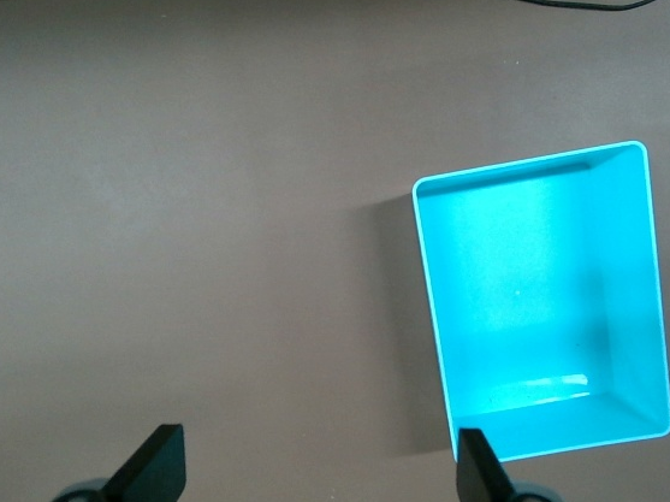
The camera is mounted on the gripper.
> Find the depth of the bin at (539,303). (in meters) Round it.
Approximately 0.57 m.
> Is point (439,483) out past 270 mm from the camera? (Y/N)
Y.
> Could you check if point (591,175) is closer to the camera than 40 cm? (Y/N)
N.
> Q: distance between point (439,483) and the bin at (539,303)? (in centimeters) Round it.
Approximately 27 cm.
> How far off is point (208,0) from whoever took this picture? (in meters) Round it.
Approximately 0.56 m.
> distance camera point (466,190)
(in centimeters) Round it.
Approximately 56 cm.
